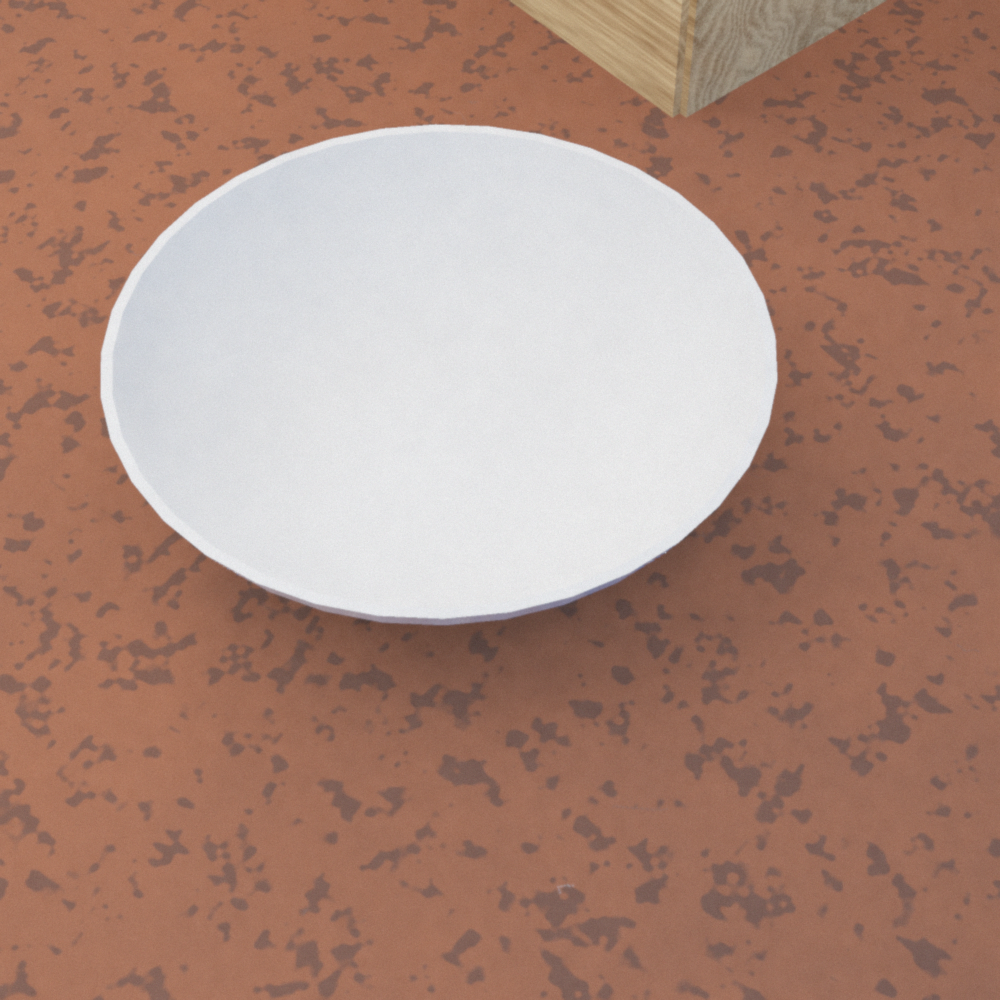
Range to the bowl at (438,373) in cm?
57.3
How far away from the viewer does the surface at (736,319) sit in cm?
54.5
Measured from the camera, is the surface at (258,529) farther than the surface at (783,259)?
no
